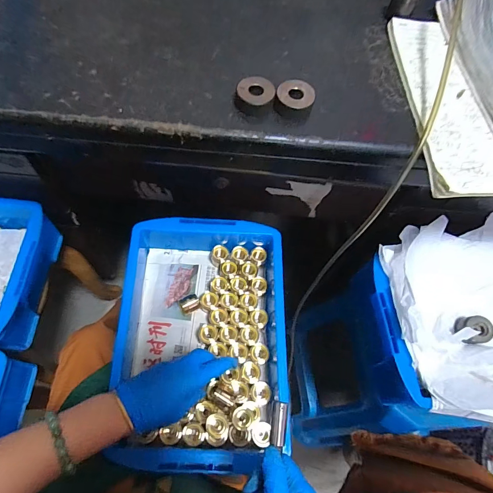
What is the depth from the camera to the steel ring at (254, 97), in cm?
34.6
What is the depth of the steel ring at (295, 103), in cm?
34.8
